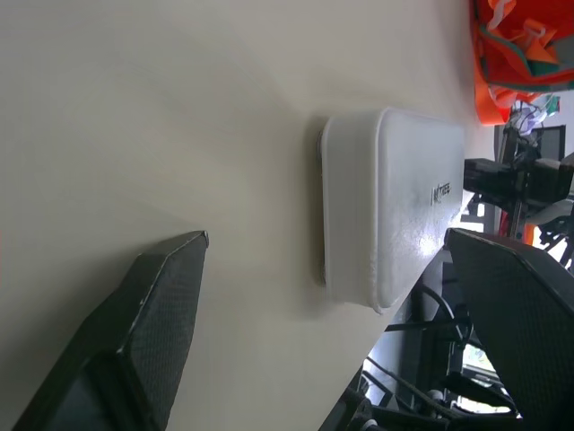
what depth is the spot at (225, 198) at 10.6 centimetres
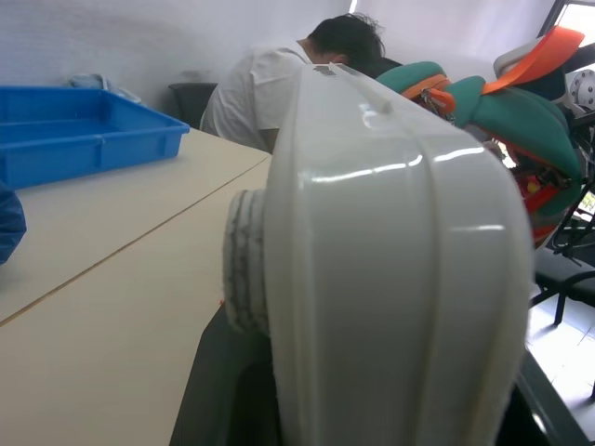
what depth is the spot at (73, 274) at 34.0 centimetres
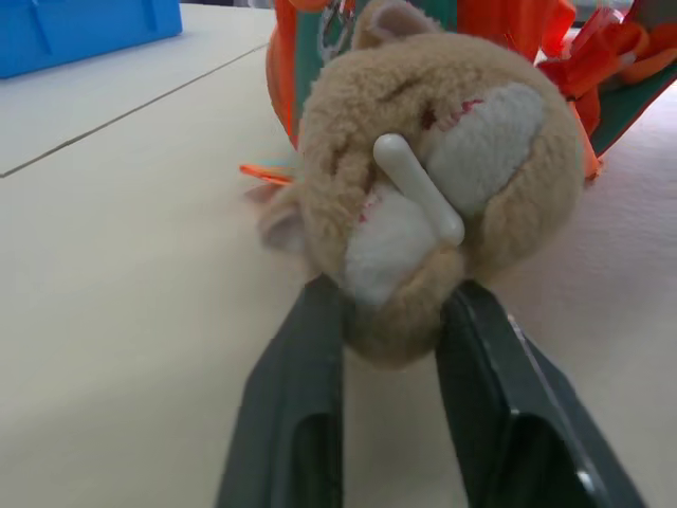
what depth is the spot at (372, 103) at 8.6 centimetres
